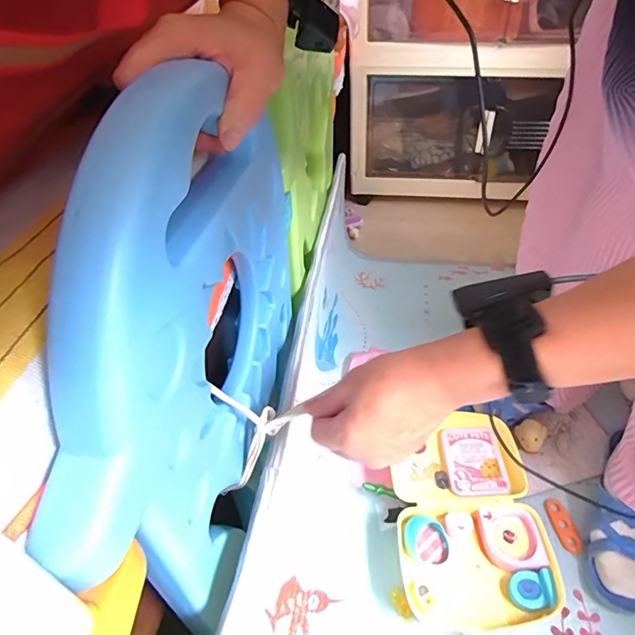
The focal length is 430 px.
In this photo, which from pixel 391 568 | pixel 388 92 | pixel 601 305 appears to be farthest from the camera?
pixel 388 92

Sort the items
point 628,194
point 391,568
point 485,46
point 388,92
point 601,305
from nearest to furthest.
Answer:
point 601,305 < point 628,194 < point 391,568 < point 485,46 < point 388,92

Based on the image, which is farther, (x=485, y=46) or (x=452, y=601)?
(x=485, y=46)

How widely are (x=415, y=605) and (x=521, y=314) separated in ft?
1.417

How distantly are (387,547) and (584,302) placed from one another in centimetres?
50.1

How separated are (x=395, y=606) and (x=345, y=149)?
1047 millimetres

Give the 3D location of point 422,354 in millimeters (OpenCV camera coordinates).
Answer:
(76, 26, 305)

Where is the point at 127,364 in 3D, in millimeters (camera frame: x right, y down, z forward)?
(-82, 20, 195)

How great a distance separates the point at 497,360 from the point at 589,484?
541 millimetres

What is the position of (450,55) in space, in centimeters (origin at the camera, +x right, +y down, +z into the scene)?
(32.9, -64.1, 102.1)

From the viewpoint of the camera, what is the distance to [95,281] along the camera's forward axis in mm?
185

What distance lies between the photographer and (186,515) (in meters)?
0.294

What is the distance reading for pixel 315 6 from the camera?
1.038 ft

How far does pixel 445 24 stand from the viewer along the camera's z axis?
98.9 cm

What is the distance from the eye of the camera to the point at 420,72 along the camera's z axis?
106.3cm

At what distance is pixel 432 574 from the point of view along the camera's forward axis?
1.791 feet

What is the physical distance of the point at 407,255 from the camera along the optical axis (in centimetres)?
123.6

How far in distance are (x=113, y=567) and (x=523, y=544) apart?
540 mm

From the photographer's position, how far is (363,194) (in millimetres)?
1312

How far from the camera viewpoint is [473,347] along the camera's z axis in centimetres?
27.8

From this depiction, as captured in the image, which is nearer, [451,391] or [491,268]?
[451,391]

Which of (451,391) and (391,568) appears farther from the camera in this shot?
(391,568)

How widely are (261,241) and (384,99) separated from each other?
3.135 feet
